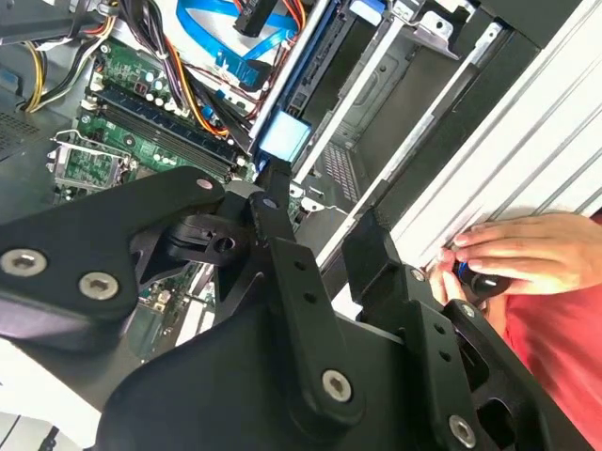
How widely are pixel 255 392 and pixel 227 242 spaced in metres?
0.053

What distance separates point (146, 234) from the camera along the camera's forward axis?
8.2cm

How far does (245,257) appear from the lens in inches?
4.08

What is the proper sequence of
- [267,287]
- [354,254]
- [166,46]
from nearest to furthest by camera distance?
1. [267,287]
2. [354,254]
3. [166,46]

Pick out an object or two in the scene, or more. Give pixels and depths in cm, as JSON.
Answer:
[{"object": "disk", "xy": [283, 139], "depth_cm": 22.2}, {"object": "ribbed table", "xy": [555, 122], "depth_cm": 37.4}]

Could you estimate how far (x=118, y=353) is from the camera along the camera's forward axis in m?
0.066

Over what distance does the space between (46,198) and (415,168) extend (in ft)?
1.258

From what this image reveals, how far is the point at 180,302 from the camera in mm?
454

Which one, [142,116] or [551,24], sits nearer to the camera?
[551,24]

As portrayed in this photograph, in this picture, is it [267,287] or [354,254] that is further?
[354,254]

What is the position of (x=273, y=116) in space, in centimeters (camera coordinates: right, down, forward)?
(-1.5, -6.4, 22.0)

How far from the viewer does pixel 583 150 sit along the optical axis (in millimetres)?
388

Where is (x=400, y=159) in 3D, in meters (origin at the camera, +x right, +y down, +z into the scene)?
(0.059, -0.038, 0.216)

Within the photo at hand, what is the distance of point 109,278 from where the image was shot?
6.5 cm

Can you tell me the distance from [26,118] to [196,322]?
276mm

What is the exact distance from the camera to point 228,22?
33.0cm

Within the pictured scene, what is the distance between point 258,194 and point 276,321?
0.168ft

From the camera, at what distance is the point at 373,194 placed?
0.747 ft
